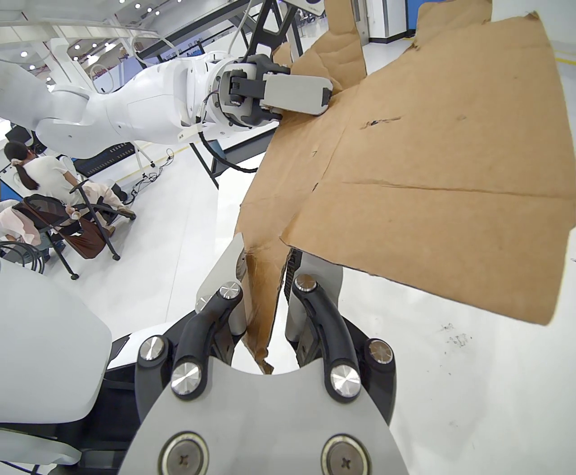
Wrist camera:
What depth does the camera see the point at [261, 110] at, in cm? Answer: approximately 19.8cm
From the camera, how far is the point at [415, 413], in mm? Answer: approximately 180mm
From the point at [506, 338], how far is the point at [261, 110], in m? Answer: approximately 0.317m
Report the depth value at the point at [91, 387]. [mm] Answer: approximately 295mm
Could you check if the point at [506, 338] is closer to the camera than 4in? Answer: no
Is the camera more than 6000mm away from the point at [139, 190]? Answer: no
